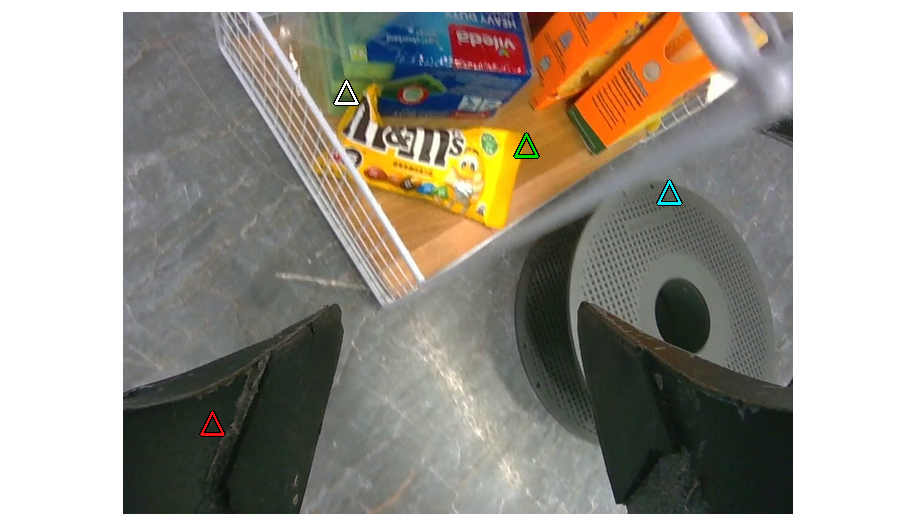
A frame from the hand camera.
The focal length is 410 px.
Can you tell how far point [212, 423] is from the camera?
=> 73 mm
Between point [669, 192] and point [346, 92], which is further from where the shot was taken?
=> point [669, 192]
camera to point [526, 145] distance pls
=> 328 mm
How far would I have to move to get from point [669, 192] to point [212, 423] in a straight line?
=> 315 mm
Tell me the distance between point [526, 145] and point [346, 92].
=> 147 mm
